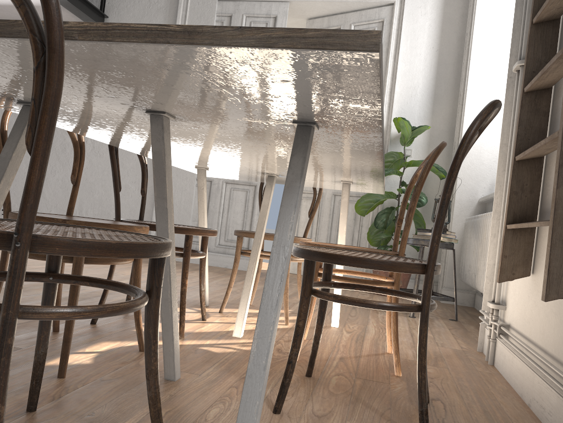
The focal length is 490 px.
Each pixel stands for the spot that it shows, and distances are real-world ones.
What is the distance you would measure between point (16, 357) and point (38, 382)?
468mm

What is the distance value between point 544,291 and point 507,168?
1078mm

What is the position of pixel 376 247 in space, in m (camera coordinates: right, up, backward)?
(0.90, -0.30, -4.61)

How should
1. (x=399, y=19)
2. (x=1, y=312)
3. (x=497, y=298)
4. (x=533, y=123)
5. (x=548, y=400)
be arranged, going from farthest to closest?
(x=399, y=19)
(x=497, y=298)
(x=533, y=123)
(x=548, y=400)
(x=1, y=312)

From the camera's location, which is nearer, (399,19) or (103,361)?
(103,361)

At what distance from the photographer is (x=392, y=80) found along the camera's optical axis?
477 cm

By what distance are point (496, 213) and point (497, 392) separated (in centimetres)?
98

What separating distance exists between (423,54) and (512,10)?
0.83m

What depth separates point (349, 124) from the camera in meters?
1.09

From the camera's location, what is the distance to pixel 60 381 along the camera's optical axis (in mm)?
1367

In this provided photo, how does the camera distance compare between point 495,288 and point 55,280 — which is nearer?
point 55,280

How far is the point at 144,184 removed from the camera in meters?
2.38

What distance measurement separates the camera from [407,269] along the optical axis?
1.26 metres

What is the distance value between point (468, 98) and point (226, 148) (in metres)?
3.25

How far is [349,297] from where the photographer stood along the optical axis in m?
1.28

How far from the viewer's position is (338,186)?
263 centimetres

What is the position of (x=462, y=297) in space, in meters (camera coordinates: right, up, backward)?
(1.56, -0.71, -4.20)

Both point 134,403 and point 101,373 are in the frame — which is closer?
point 134,403

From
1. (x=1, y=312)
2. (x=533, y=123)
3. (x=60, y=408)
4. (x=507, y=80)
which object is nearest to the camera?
(x=1, y=312)

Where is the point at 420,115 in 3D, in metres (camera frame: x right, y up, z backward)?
(1.35, 0.96, -4.72)

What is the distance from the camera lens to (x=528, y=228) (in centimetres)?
182

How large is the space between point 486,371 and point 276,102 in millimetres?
1628

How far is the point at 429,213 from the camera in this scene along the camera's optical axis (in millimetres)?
4661
